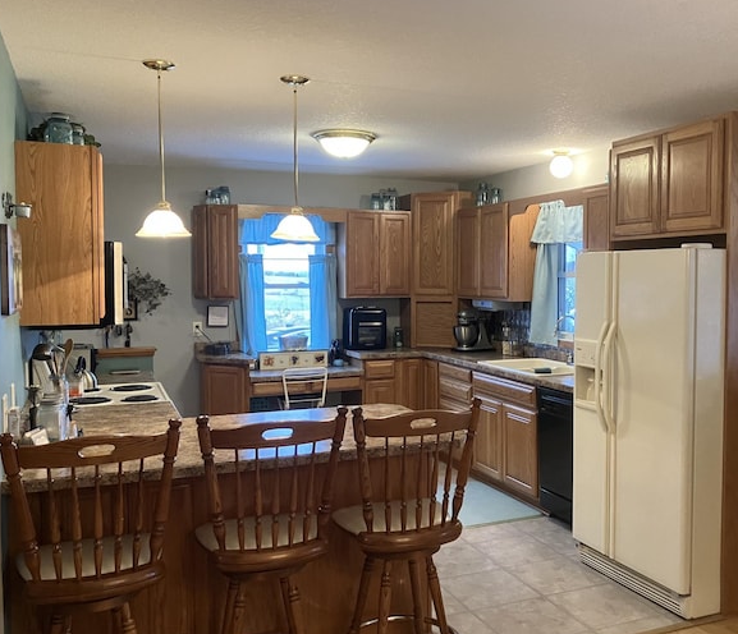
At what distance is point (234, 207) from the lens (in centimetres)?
573

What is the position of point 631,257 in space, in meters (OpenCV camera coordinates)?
(1.26, -0.29, 3.42)

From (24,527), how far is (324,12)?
6.18 ft

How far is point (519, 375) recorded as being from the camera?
470 centimetres

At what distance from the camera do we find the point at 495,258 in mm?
5674

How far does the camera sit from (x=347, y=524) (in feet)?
8.40

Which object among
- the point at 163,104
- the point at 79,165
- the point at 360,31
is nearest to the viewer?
the point at 360,31

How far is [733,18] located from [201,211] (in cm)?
421

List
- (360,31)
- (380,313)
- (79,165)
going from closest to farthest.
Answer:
(360,31) < (79,165) < (380,313)

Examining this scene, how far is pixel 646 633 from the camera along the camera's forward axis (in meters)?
3.08

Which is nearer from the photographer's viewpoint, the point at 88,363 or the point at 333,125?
the point at 333,125

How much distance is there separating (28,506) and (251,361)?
3.43 meters

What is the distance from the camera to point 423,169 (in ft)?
19.7

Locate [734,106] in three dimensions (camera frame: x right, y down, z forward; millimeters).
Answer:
(1918, -1103, 3744)

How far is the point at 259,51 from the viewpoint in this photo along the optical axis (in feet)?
9.32

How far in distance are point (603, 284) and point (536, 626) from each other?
5.43ft

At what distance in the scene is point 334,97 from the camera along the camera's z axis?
3.57 meters

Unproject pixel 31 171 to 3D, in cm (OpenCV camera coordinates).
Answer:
(-141, -61, 298)

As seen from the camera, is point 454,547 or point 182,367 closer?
point 454,547

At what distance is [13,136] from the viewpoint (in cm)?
294

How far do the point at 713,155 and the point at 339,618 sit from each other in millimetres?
2560

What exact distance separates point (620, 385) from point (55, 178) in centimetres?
275

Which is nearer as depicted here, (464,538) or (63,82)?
(63,82)
